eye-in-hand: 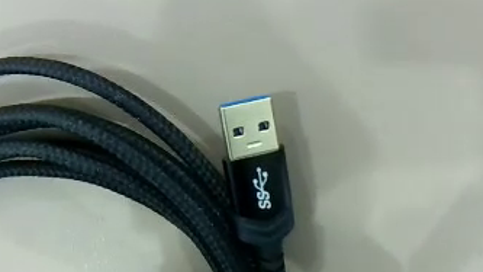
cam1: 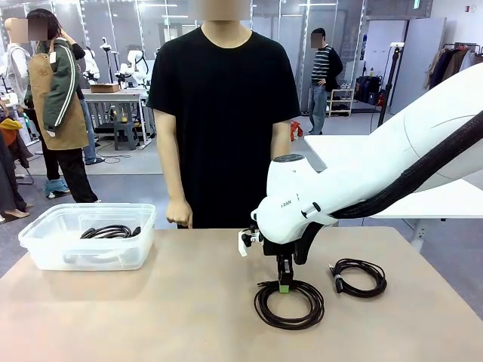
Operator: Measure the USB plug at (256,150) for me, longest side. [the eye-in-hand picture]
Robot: 3.5 cm
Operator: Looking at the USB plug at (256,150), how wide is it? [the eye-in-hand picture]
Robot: 1.4 cm
